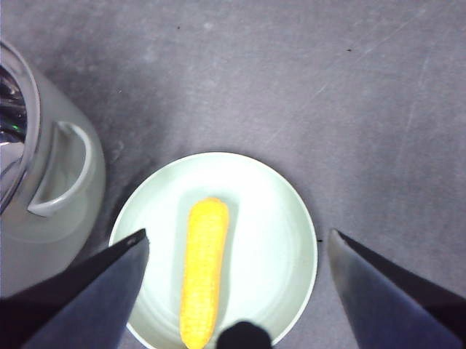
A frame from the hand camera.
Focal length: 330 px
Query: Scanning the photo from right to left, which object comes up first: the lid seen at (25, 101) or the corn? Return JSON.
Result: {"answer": "the corn"}
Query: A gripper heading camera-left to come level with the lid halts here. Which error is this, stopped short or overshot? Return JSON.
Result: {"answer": "stopped short"}
